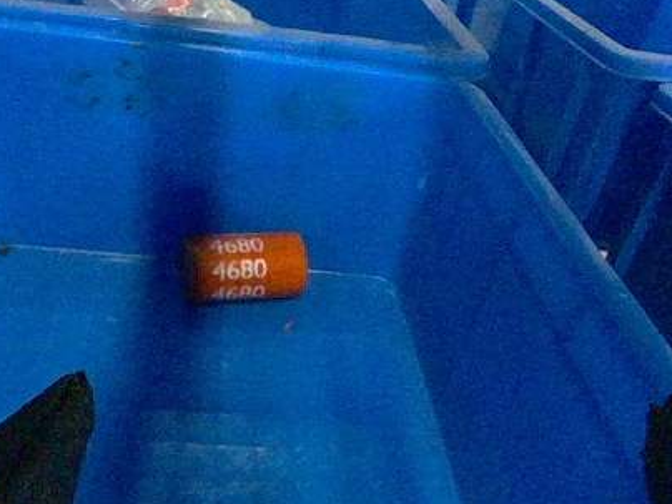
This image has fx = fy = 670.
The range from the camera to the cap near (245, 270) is 0.433 m.
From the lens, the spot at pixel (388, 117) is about 0.438 m away.
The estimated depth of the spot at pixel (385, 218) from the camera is 0.479 m.
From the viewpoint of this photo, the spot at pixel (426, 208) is 0.453 m away.
